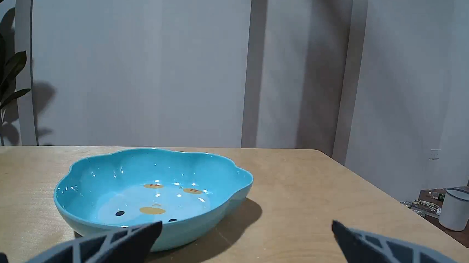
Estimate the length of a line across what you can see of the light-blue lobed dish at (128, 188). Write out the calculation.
True size ~ 20.0 cm
Edges: (54, 190), (236, 207)
Apparent size = sqrt((236 - 54)**2 + (207 - 190)**2) = 183 px
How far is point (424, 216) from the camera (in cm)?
193.0
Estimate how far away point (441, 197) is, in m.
2.251
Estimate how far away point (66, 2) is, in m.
1.388
